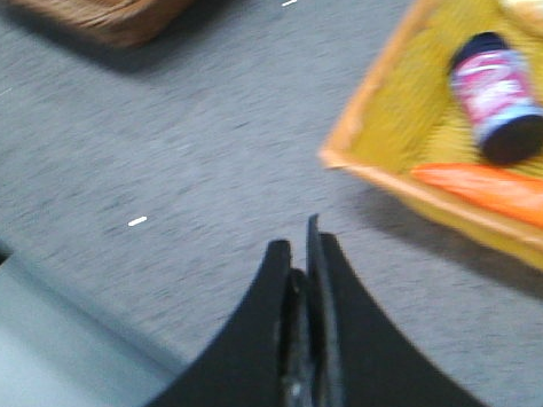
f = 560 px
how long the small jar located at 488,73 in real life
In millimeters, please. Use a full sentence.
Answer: The longest visible dimension of the small jar located at 488,73 is 86 millimeters.
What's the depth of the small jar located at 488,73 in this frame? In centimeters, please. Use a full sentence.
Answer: The z-distance from the camera to the small jar located at 488,73 is 36.2 centimeters.
